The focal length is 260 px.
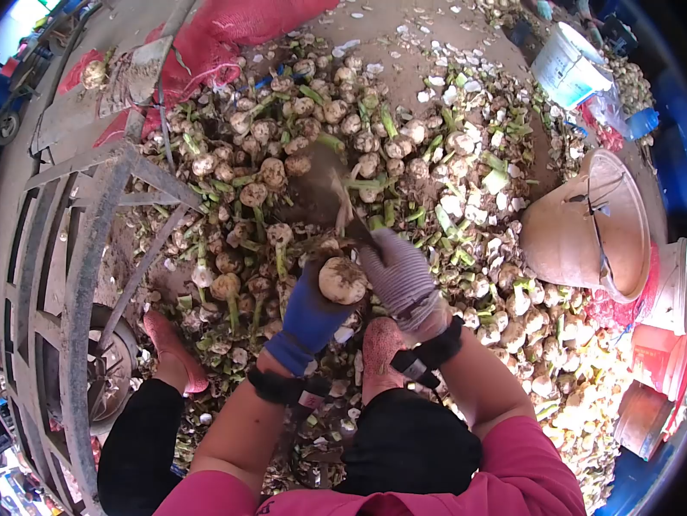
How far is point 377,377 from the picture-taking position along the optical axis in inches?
19.05

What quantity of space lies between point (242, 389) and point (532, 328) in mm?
545

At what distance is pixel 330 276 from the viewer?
0.306m

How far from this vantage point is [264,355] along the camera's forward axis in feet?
0.967

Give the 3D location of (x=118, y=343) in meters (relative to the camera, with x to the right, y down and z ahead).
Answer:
(-0.573, 0.216, 0.463)

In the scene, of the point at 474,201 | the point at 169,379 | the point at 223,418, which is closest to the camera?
the point at 223,418

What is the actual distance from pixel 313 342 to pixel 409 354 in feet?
0.393

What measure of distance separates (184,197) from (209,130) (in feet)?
0.875

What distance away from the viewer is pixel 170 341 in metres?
0.479

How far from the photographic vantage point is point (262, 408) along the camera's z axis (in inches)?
10.38

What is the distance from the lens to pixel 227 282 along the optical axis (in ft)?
1.607

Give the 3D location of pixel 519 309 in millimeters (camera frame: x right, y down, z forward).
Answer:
(370, 102, 454)

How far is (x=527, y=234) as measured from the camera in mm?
499

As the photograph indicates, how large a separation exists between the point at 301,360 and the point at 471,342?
208 mm

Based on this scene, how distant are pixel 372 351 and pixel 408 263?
0.268 metres

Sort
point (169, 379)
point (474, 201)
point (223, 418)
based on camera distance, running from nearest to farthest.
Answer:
point (223, 418), point (169, 379), point (474, 201)

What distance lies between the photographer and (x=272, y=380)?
277 millimetres

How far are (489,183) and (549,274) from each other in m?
0.247

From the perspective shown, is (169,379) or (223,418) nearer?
(223,418)

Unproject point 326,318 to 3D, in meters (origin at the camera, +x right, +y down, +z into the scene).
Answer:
(-0.020, 0.072, 0.305)

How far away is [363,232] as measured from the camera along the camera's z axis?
31.4cm

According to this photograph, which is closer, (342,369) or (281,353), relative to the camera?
(281,353)

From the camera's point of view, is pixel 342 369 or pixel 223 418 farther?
pixel 342 369
